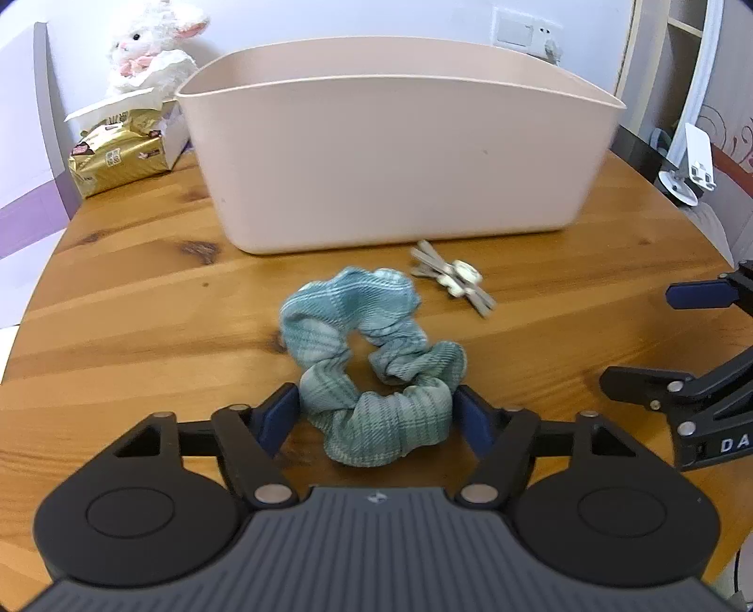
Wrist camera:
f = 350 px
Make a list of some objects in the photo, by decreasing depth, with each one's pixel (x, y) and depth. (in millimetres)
1. white wall socket: [515, 30]; 476 mm
2. gold tissue pack: [133, 138]; 287 mm
3. beige plastic bin: [317, 143]; 159 mm

